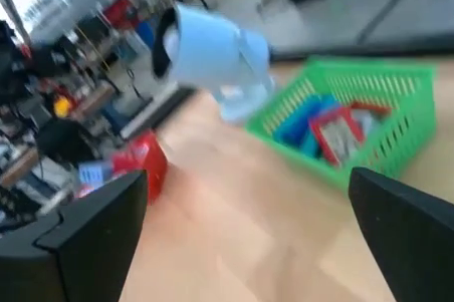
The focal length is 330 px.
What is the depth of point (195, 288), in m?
0.306
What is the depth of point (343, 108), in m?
0.284
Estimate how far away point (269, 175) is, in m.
0.361
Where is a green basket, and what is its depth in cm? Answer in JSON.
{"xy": [391, 84], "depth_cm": 28.3}
